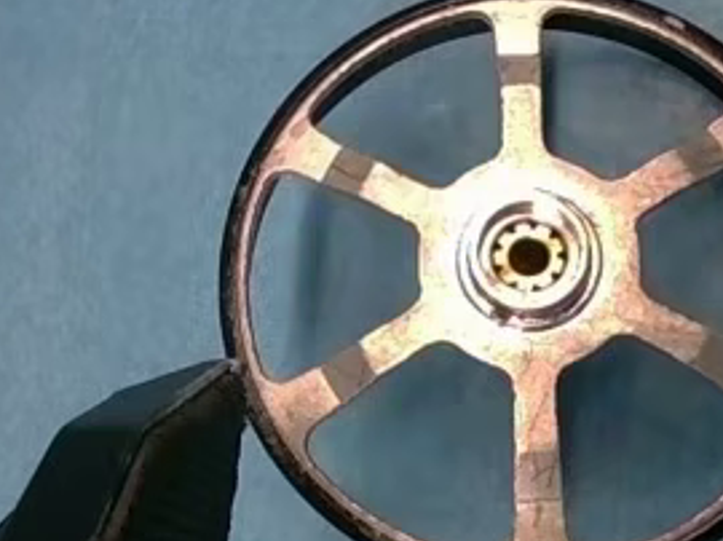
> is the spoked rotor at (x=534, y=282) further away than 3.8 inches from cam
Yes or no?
Yes
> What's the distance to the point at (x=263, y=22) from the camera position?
17.9 centimeters
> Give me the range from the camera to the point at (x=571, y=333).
12.7 centimeters
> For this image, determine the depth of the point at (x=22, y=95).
19.7 centimeters
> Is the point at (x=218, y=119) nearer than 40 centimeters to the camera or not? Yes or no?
Yes
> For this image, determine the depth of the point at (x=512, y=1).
13.9 centimeters
